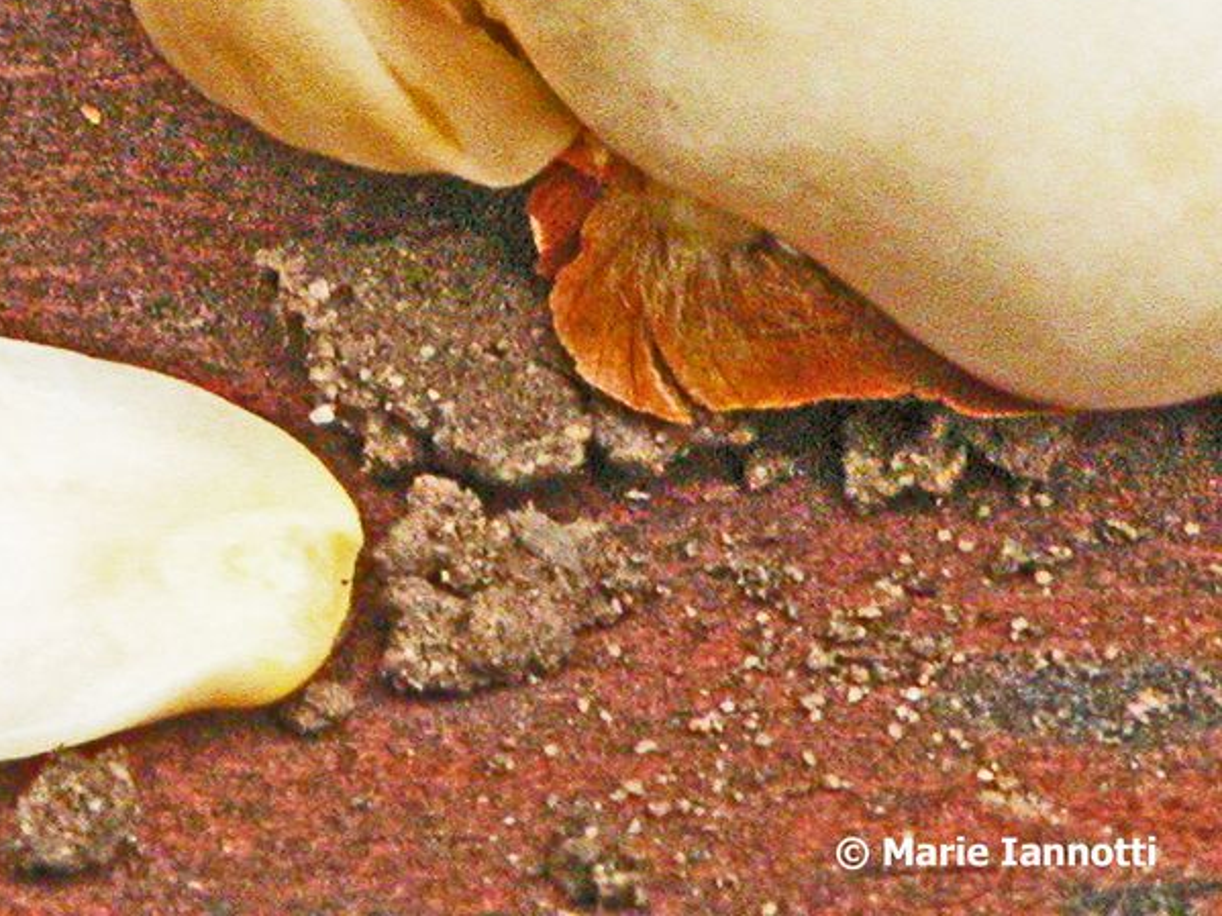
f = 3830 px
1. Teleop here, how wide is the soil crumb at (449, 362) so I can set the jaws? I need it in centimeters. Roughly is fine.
1 centimeter
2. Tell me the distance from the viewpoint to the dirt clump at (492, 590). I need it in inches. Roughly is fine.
6 inches
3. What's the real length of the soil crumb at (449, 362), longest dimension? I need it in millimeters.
18 millimeters
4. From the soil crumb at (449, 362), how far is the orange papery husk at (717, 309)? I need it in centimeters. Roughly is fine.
1 centimeter
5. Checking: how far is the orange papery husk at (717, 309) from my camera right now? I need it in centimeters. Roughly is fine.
15 centimeters
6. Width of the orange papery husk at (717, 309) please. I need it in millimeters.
8 millimeters
